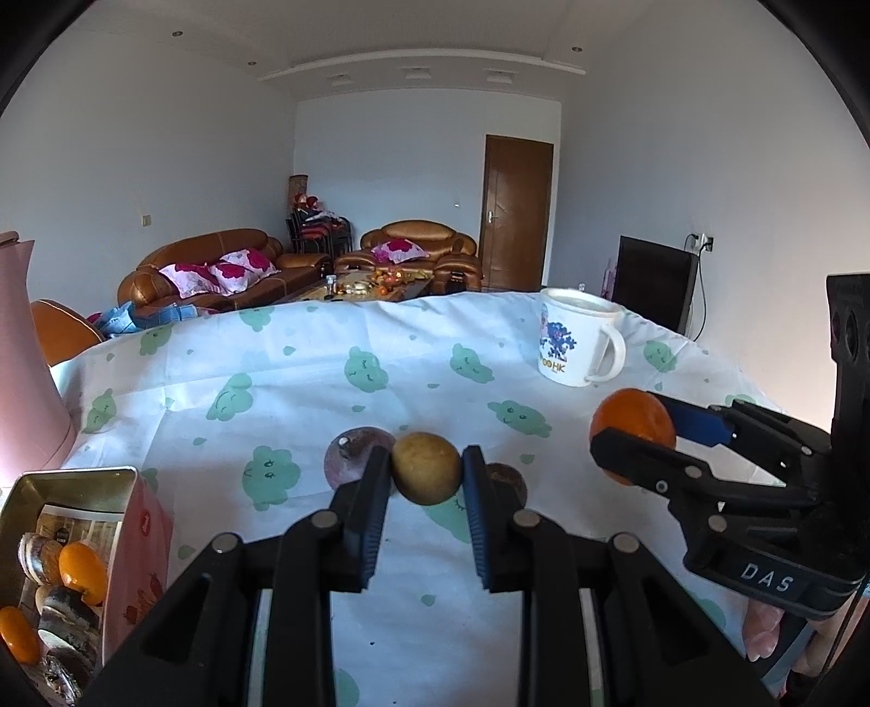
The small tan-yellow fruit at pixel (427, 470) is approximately 0.023 metres in width.
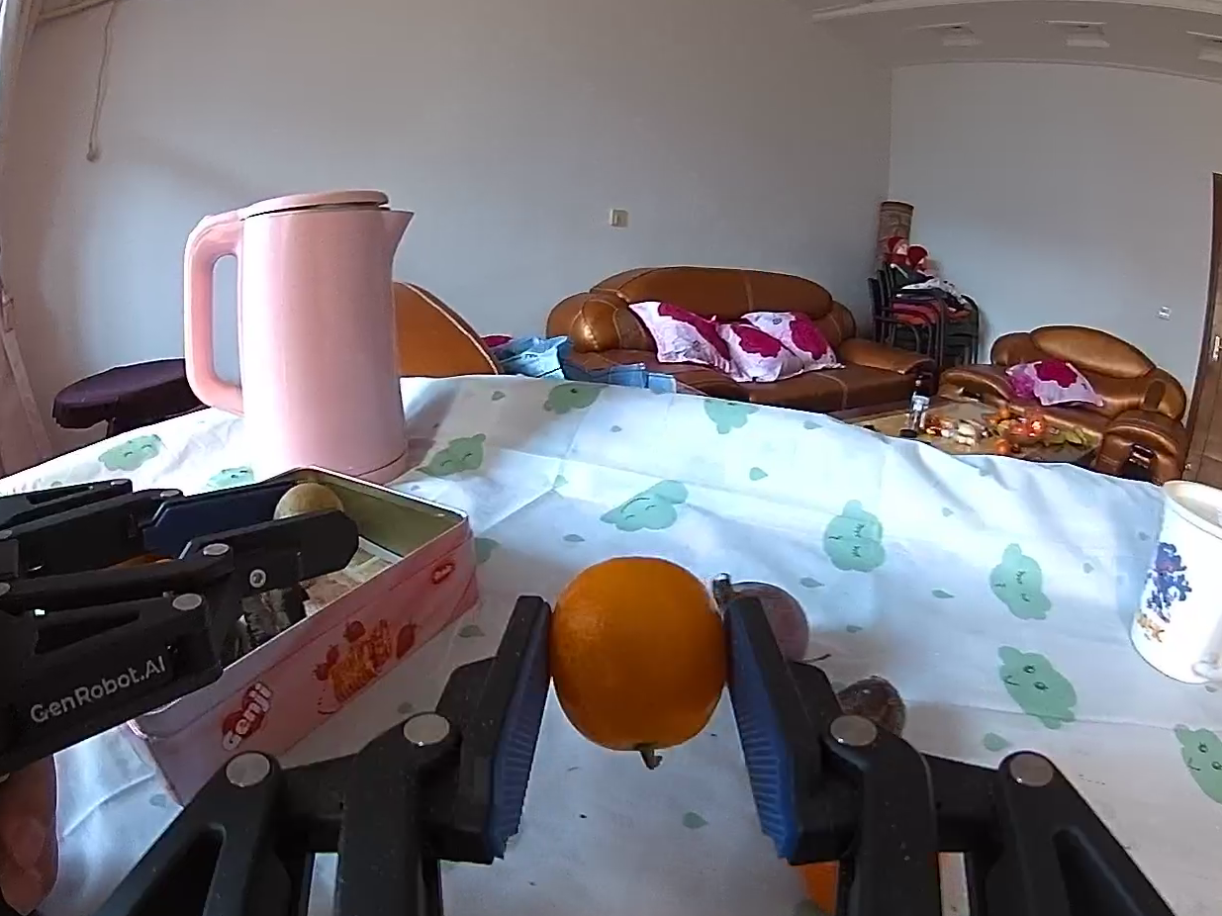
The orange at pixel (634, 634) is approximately 0.035 metres in width.
